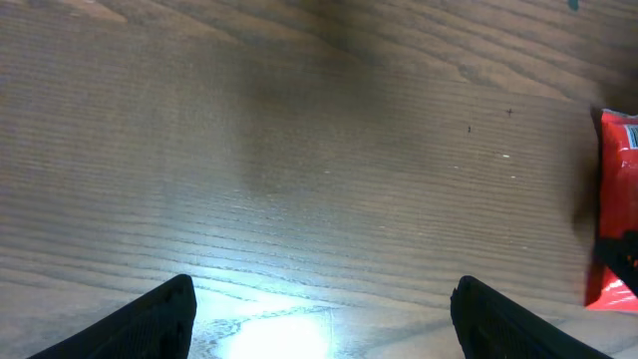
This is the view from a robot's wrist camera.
Projected onto the approach axis, the distance from the fingertips to the red snack packet comes to 179 millimetres.
The lateral move that lines the hand up with the red snack packet is 242 millimetres to the right.
